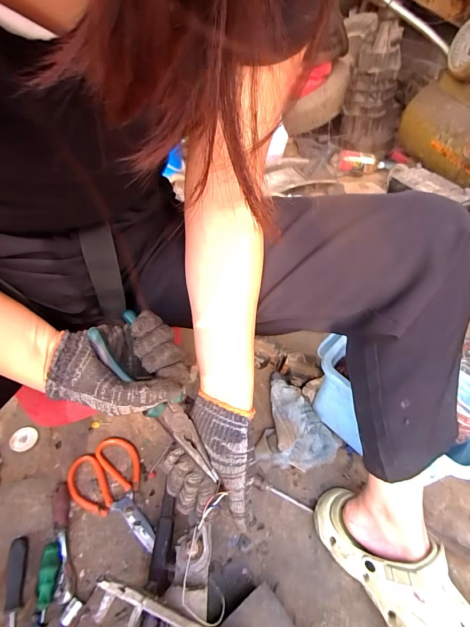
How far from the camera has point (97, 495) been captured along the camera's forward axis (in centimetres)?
51.7

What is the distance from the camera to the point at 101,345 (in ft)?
1.04

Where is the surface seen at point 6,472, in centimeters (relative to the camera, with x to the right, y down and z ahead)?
(-35.4, 24.7, 51.9)

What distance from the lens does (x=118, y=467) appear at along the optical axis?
1.808ft

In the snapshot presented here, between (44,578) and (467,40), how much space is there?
177.3cm

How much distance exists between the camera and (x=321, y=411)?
630 mm

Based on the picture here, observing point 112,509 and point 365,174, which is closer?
point 112,509

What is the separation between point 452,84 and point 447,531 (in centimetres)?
144.3

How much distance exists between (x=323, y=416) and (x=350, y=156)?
4.580ft

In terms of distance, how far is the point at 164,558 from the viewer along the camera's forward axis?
0.45 meters

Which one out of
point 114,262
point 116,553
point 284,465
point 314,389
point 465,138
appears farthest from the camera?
point 465,138

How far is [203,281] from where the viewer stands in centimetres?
34.3

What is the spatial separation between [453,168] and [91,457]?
1.42 meters

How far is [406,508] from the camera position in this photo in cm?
43.7

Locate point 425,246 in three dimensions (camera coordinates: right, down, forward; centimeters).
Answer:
(17.7, -6.2, 31.0)

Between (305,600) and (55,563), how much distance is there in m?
0.34

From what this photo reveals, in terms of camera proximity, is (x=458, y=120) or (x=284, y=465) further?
(x=458, y=120)

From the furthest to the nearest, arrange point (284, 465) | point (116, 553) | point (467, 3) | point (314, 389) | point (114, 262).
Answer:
point (467, 3) → point (314, 389) → point (284, 465) → point (116, 553) → point (114, 262)

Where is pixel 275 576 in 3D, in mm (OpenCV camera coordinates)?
(58, 376, 479)

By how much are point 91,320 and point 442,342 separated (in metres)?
0.41

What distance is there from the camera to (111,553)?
0.47 m

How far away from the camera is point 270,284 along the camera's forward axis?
0.36 meters

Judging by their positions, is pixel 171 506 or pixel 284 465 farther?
pixel 284 465
